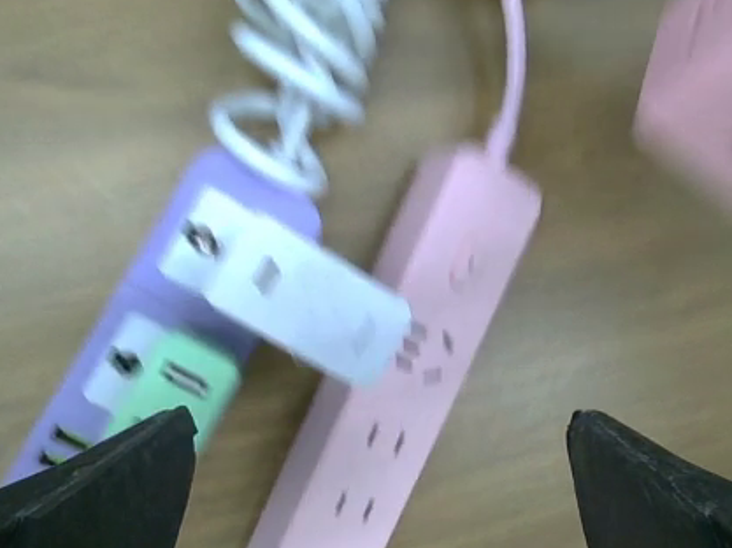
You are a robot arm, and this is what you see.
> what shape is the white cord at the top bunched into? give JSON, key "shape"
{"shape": "coil"}
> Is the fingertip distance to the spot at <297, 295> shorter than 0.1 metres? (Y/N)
Y
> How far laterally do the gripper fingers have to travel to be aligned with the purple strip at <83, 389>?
It's 0.106 metres to the left.
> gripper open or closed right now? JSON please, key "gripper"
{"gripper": "open"}
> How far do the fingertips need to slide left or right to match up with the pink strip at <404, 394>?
Best guess: 0.005 metres to the right.
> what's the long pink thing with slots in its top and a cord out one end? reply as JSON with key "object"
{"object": "power strip"}
